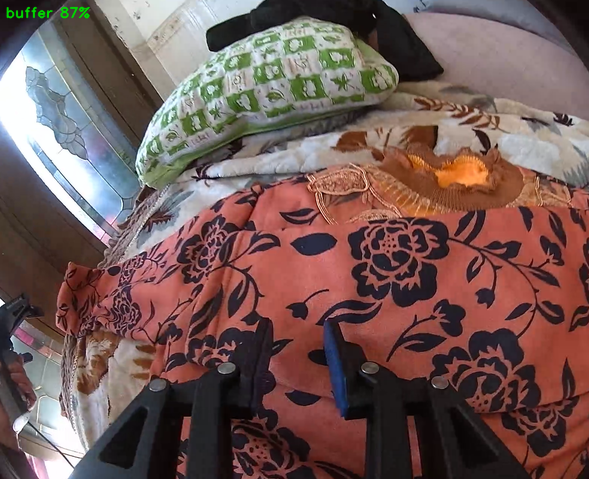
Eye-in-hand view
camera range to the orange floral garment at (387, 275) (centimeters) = 13
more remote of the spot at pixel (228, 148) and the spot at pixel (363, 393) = spot at pixel (228, 148)
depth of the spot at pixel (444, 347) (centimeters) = 9
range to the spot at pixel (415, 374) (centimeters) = 9
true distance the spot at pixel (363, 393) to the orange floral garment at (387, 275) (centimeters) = 8
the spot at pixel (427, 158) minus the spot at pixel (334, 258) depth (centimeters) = 4
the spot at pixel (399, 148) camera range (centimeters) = 22
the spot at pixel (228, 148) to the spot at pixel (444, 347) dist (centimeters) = 42
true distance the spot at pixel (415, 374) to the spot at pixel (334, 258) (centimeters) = 9
